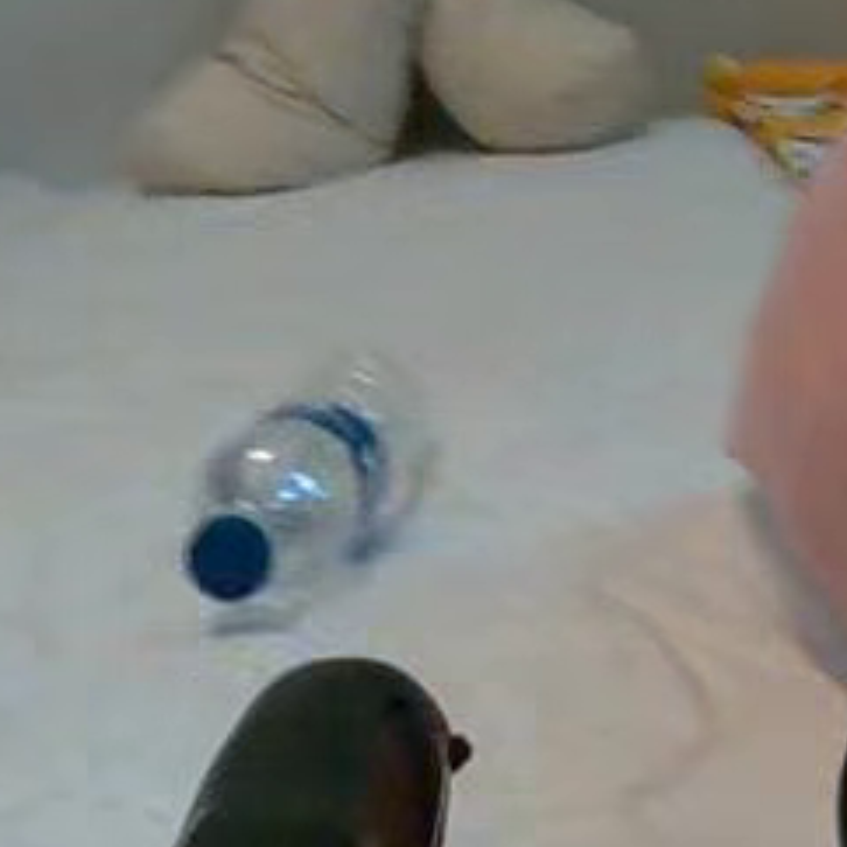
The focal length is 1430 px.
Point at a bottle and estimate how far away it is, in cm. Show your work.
Position in the image: (313, 484)
Opposite edges: (256, 421), (360, 557)
Size in pixels = √((360 − 256)² + (557 − 421)²) = 171 px
Physical size ≈ 6.8 cm
Depth = focal length × physical size / size in pixels = 1430 × 6.8 / 171 = 56.9 cm
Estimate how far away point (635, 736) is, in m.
0.441
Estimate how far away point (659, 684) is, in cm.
46.3
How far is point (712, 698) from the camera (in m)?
0.454
